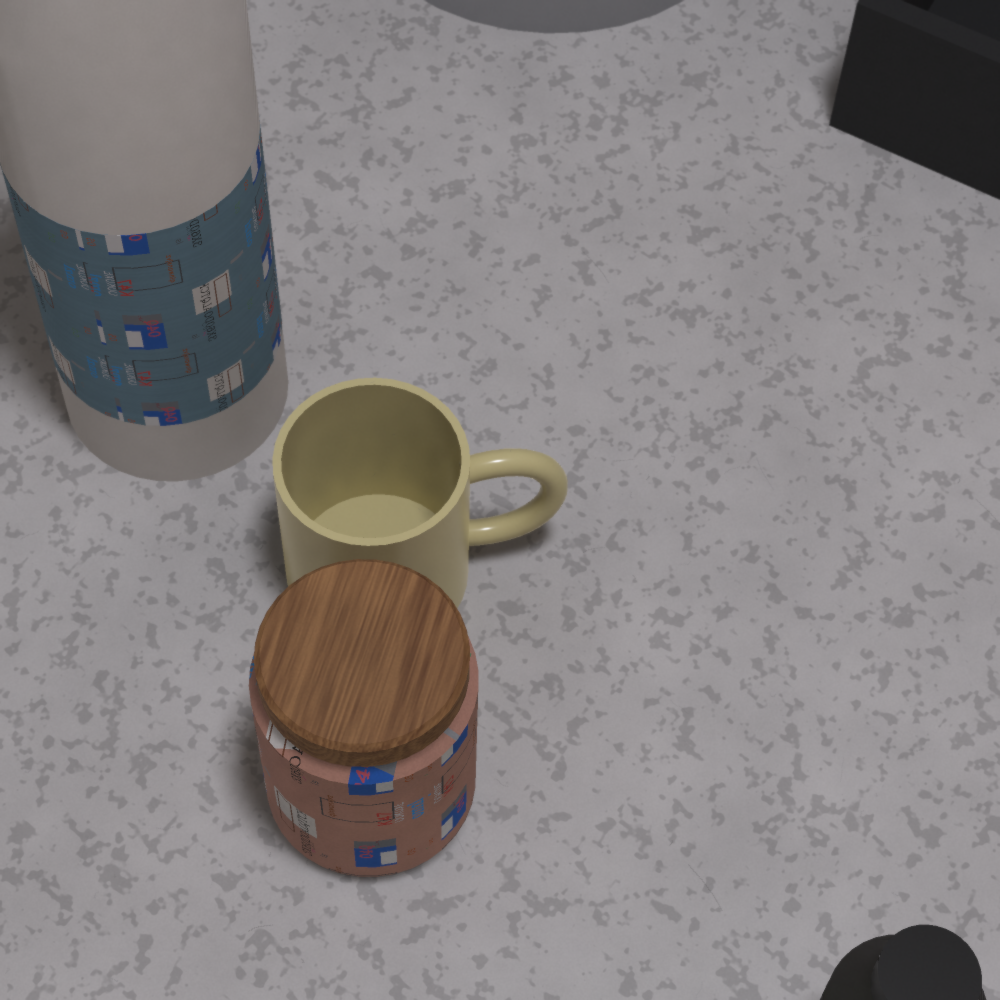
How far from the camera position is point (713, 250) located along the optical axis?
913 millimetres

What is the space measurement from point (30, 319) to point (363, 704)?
0.932ft

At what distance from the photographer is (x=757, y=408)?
87.3cm

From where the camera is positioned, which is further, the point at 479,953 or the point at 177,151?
the point at 479,953

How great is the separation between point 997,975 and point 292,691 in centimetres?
26.6

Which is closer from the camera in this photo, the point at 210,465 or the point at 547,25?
the point at 210,465

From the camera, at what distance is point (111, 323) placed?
761 millimetres

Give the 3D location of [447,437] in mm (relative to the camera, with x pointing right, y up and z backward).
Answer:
(-19, 22, -783)

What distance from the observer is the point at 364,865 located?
754mm

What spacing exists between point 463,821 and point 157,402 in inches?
7.42

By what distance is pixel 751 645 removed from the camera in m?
0.819

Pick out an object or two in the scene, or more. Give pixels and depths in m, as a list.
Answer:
- jar [366, 716]: 0.684 m

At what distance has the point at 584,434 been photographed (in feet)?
2.838

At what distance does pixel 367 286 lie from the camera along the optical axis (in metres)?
0.899

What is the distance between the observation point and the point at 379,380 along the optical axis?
78.0cm

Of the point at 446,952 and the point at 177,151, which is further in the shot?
the point at 446,952

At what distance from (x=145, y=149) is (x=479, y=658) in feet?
0.774

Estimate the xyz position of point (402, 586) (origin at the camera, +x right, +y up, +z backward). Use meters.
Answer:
(-0.031, -0.028, -0.708)
